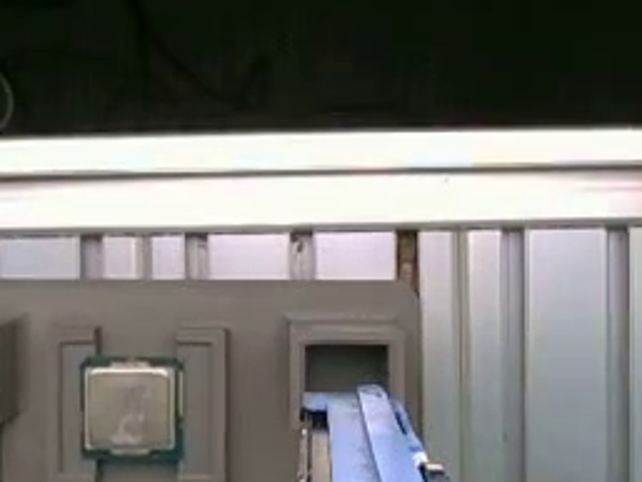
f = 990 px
1. What would you say the width of the processor chip is? A rough figure will do. Tell me briefly.
3 cm, roughly.
2. Depth to the processor chip, please. A rough figure will do. Tell me briefly.
Estimated at 36 cm.
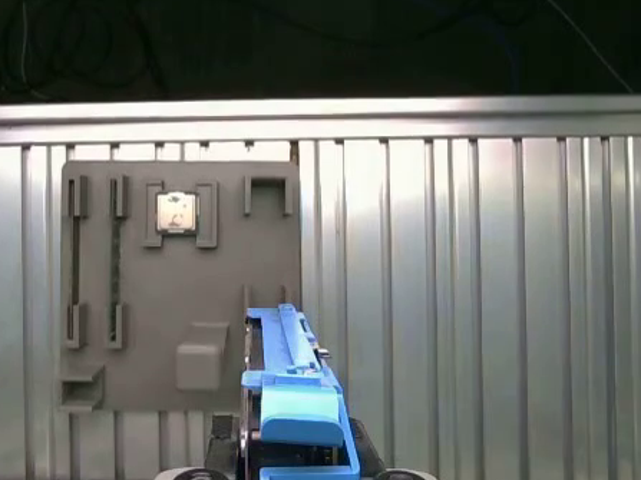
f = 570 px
3. What would you say the width of the grey parts tray is? A rough figure will do. Tell me briefly.
21 cm, roughly.
4. Depth to the grey parts tray, please. A rough figure will do. Tell me briefly.
Estimated at 49 cm.
